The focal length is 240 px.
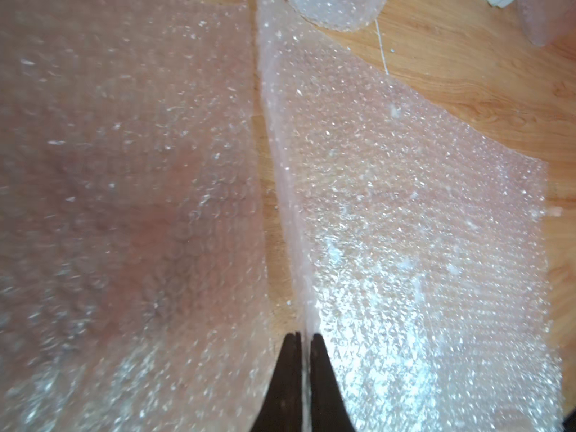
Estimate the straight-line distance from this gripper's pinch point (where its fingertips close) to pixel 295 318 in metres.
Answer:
0.074

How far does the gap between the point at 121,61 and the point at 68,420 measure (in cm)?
17.4

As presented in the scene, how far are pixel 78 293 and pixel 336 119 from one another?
0.631ft

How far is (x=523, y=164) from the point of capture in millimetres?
298

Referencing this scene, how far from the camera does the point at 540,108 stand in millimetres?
331

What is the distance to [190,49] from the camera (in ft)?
0.520

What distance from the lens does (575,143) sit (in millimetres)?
366

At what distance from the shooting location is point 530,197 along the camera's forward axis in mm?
296

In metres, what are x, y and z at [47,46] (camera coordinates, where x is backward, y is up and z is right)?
(-0.134, 0.083, -0.124)

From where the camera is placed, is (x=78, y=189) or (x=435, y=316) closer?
(x=78, y=189)

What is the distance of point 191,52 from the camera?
0.520 feet

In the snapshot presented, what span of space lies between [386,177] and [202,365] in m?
0.188

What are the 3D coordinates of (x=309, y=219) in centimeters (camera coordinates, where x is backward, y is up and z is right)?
(-17.8, -0.2, 1.6)

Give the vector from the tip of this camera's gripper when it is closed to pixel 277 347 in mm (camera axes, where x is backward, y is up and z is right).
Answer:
(-66, -33, -15)

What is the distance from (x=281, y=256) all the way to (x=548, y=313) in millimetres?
373

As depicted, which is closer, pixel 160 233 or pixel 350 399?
pixel 160 233

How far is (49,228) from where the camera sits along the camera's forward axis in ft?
0.422

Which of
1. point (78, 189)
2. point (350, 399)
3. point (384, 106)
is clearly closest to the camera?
point (78, 189)

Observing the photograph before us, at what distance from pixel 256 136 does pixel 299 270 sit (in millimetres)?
93

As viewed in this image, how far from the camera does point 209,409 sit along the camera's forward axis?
14.5 cm

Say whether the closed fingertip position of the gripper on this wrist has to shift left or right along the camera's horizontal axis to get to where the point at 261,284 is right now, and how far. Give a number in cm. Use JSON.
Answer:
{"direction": "left", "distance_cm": 2.5}

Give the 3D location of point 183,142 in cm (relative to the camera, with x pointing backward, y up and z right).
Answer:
(-15.3, 4.3, -6.3)

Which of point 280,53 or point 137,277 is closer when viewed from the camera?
point 137,277

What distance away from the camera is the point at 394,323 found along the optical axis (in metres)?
0.198

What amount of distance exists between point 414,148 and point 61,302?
0.272 meters

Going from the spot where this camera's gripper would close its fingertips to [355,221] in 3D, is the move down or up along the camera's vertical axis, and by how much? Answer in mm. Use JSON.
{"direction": "up", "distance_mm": 44}

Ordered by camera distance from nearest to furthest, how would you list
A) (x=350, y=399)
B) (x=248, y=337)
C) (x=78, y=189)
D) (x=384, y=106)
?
(x=78, y=189) < (x=248, y=337) < (x=350, y=399) < (x=384, y=106)
